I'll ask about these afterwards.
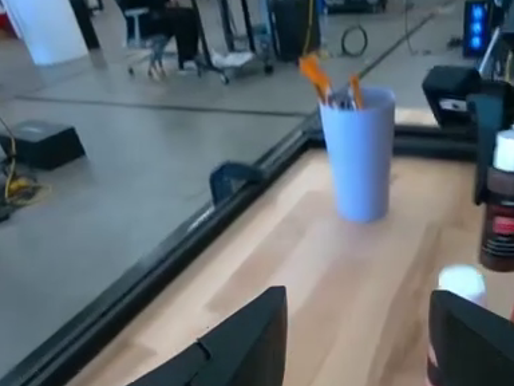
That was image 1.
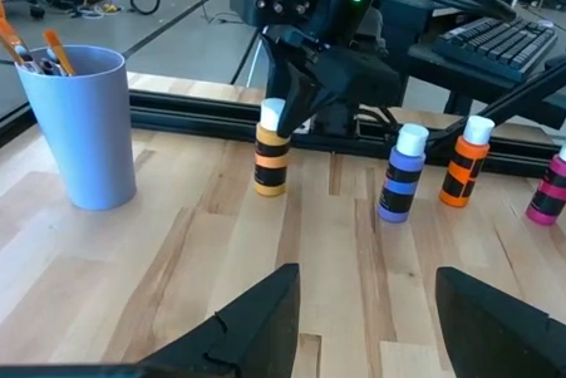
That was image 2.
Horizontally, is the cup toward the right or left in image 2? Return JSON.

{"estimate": "left"}

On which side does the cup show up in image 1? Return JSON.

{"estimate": "right"}

